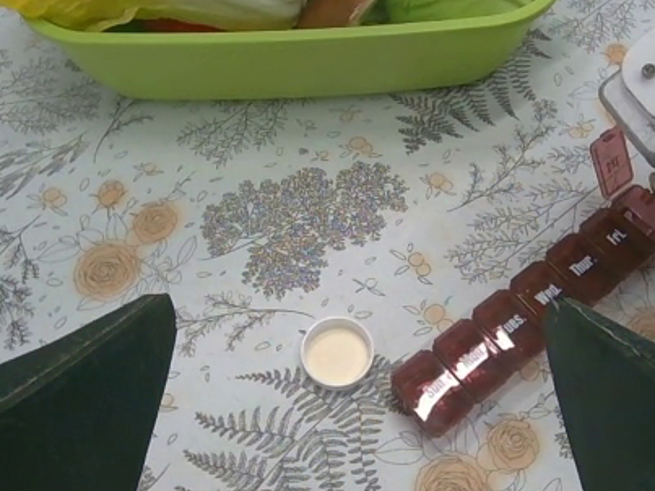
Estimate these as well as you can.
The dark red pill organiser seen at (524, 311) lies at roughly 33.9 centimetres from the camera.
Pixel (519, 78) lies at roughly 45.2 centimetres from the camera.
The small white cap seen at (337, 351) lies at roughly 35.8 centimetres from the camera.
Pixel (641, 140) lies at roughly 24.6 centimetres from the camera.
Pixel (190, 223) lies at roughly 40.6 centimetres from the camera.
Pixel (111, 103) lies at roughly 45.8 centimetres from the camera.
